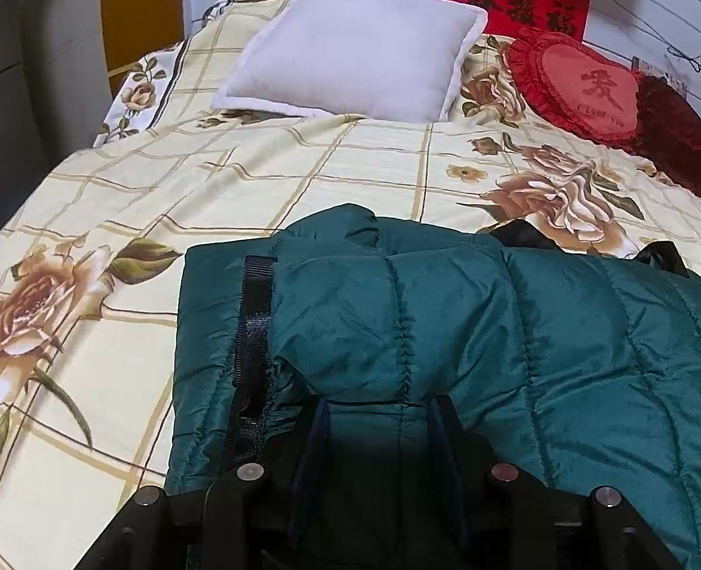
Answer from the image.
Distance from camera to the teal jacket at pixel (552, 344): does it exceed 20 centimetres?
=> nope
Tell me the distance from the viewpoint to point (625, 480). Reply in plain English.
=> Looks like 7.9 centimetres.
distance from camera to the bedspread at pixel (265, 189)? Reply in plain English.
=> Estimated at 31.7 centimetres.
